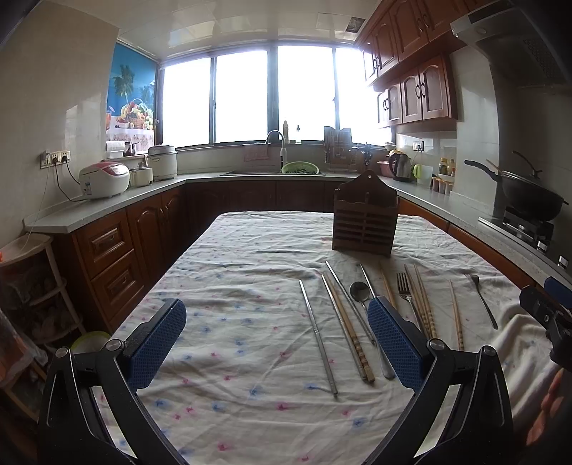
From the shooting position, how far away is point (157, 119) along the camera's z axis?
205.9 centimetres

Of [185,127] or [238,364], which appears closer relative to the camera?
[238,364]

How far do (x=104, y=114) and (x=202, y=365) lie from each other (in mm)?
1900

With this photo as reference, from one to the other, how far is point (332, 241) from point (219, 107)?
224.7cm

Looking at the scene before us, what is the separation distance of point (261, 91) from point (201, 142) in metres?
0.863

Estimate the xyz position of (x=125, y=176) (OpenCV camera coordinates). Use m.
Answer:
(-0.912, -0.356, 1.085)

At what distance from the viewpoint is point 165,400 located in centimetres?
15.6

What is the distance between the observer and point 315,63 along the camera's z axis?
1.840 metres

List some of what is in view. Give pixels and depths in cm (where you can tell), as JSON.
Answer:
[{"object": "rice cooker", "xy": [103, 179], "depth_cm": 94.3}, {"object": "wooden slatted utensil holder", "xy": [365, 221], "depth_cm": 45.8}, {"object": "spoon", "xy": [359, 290], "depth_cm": 32.5}, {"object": "fork", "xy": [403, 287], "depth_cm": 34.0}, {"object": "sink", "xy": [271, 172]}, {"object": "cloth-covered table", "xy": [250, 286], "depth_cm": 36.6}]

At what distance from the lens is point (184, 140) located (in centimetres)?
221.3

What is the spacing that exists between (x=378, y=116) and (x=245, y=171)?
4.807 ft

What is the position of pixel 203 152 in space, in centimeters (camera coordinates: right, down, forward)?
(-74.0, -84.5, 209.1)

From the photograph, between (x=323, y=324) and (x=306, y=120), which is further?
(x=306, y=120)

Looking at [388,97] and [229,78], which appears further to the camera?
[229,78]

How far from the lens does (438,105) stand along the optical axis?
2.843 feet

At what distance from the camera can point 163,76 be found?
188.9 cm

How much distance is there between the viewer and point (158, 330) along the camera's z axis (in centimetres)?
7.7

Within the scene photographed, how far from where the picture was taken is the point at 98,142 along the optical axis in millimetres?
1142
